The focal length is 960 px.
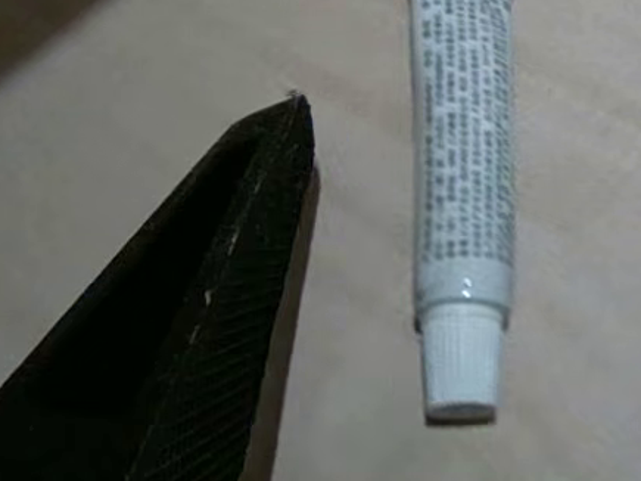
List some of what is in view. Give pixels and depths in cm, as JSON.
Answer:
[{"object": "ribbed cap", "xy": [461, 363], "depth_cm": 11.7}]

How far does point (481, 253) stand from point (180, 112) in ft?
0.161

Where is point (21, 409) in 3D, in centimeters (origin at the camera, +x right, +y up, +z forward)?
(-2.2, -1.3, 8.1)

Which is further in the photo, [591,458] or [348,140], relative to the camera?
[348,140]

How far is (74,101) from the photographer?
14.5cm

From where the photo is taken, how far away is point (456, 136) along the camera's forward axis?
12.6 centimetres

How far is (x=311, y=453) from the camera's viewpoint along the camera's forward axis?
122 mm

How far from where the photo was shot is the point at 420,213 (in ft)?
0.411

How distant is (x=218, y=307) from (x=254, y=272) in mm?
11

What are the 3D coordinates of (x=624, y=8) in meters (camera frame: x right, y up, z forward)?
(0.044, 0.034, 0.133)

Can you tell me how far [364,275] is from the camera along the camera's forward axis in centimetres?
12.9

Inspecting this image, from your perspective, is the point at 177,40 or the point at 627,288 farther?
the point at 177,40

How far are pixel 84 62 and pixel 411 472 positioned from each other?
0.247ft

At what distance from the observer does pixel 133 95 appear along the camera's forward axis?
14.4cm

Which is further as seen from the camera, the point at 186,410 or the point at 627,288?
the point at 627,288

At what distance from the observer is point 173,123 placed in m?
0.142

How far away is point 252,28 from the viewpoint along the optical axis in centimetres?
14.4
